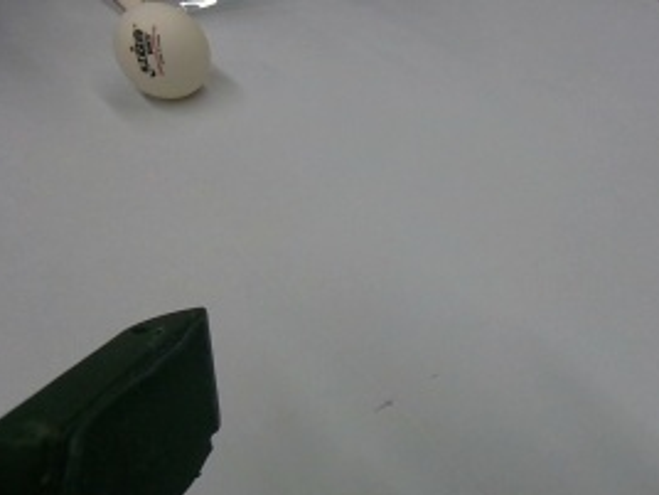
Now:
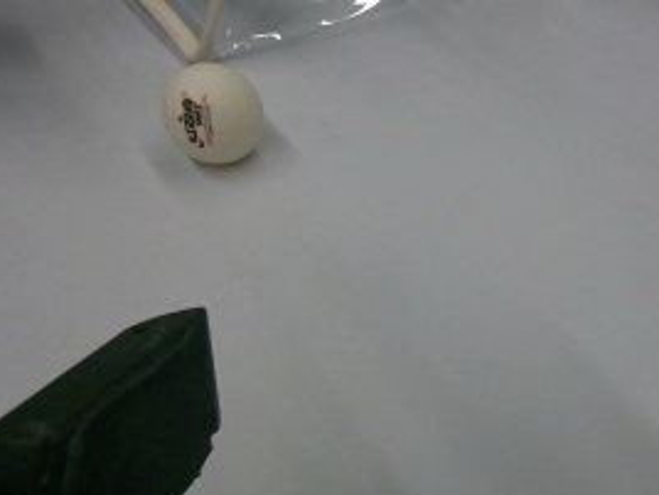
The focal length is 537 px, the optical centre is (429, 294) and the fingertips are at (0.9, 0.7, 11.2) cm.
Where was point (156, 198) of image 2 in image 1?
[112, 132]
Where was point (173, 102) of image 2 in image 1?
[125, 33]
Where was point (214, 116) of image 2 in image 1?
[163, 46]
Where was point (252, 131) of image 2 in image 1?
[199, 65]
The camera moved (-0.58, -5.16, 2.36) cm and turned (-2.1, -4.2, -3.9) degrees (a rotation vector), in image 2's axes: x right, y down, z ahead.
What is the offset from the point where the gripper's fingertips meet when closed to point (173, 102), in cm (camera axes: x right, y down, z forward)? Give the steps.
Same point in image 1: (125, 33)
Lens distortion: small
Without the rotation = (125, 33) rotated by (2.1, 4.2, 3.9) degrees = (188, 0)
Disparity in y = 0 - 102 = -102 px
Pixels from centre = 0 - 294 = -294 px
Depth = (focal length · move down - pixels from centre · move ahead) / disparity = (537 · (-5.16) - (-294) · 2.36) / (-102) = (-2770.92 - (-693.84)) / (-102) = -2077.08 / (-102) = 20.4 cm
Right of the camera = (x - centre x) · depth / focal length = (173 - 429) · 20.4 / 537 = -9.7 cm
Down from the camera = (y - centre y) · depth / focal length = (102 - 294) · 20.4 / 537 = -7.3 cm
Offset = (right, down, depth) - fingertips = (-9.7, -7.3, 20.4) - (0.9, 0.7, 11.2) = (-10.6, -8.0, 9.2) cm
Would closing now pinch that exact spot? no
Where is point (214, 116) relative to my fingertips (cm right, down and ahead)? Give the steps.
Same point in image 1: (163, 46)
Lens distortion: small
Without the rotation = (163, 46) rotated by (2.1, 4.2, 3.9) degrees = (224, 14)
Disparity in y = 14 - 116 = -102 px
Pixels from centre = 14 - 294 = -280 px
Depth = (focal length · move down - pixels from centre · move ahead) / disparity = (537 · (-5.16) - (-280) · 2.36) / (-102) = (-2770.92 - (-660.8)) / (-102) = -2110.12 / (-102) = 20.7 cm
Right of the camera = (x - centre x) · depth / focal length = (214 - 429) · 20.7 / 537 = -8.3 cm
Down from the camera = (y - centre y) · depth / focal length = (116 - 294) · 20.7 / 537 = -6.9 cm
Offset = (right, down, depth) - fingertips = (-8.3, -6.9, 20.7) - (0.9, 0.7, 11.2) = (-9.2, -7.6, 9.5) cm
Would closing now pinch that exact spot? no
